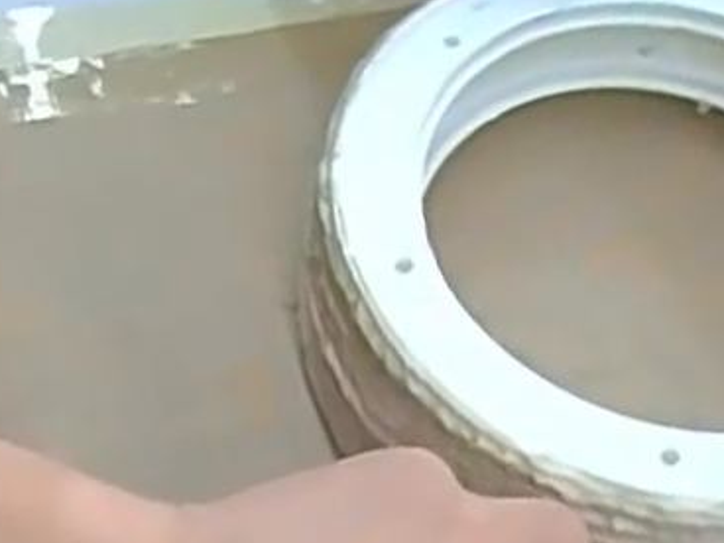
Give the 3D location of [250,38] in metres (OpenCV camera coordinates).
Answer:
(-0.041, -0.086, 0.527)

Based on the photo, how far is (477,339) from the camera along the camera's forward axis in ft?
1.26

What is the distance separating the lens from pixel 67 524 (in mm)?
292

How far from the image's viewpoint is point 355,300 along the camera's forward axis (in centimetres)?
38.6

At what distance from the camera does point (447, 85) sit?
1.433 ft

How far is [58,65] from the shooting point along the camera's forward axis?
51.0cm

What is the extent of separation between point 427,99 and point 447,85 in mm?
12

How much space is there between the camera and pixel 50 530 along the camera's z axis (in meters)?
0.29

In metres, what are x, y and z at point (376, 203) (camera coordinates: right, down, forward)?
(0.004, -0.019, 0.401)

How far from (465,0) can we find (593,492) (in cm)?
17.4

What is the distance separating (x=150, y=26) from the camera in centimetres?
53.5

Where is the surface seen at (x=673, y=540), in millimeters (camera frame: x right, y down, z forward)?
(78, 67, 359)

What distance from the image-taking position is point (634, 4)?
46.1 centimetres

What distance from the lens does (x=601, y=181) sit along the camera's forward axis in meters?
0.49
